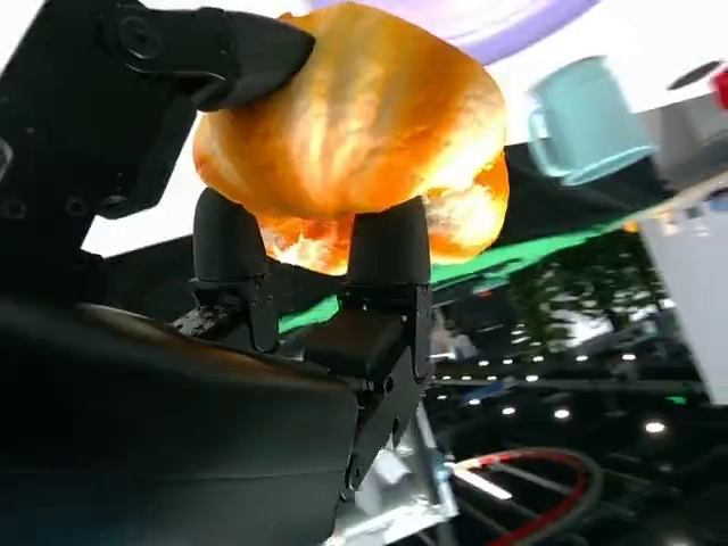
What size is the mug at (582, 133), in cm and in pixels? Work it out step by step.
Real size ≈ 10.8 cm
Opposite edges: (549, 76), (607, 174)
Apparent size = √((607 − 549)² + (174 − 76)²) = 114 px
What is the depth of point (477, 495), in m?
4.03
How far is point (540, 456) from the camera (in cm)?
432.8
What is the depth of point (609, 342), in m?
4.12
